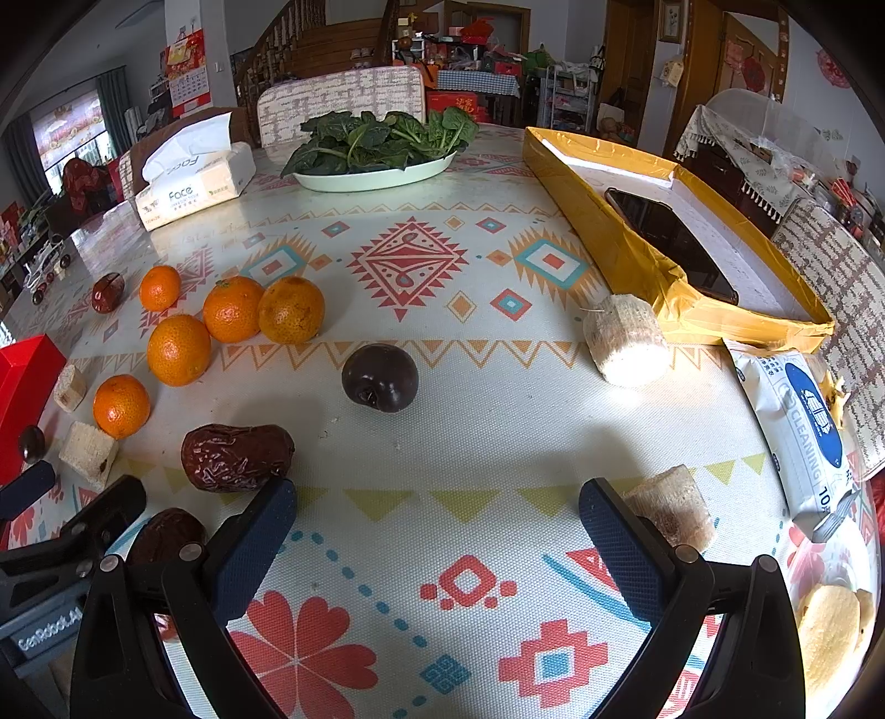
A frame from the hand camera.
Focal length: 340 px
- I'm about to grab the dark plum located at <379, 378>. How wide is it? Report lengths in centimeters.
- About 3.0 centimeters, judging by the image.
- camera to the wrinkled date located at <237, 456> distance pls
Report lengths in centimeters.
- 9.9 centimeters.
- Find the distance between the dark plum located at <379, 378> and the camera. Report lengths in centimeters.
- The camera is 12.0 centimeters from the dark plum located at <379, 378>.
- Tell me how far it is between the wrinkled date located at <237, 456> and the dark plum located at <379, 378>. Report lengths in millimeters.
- Somewhere around 58 millimeters.
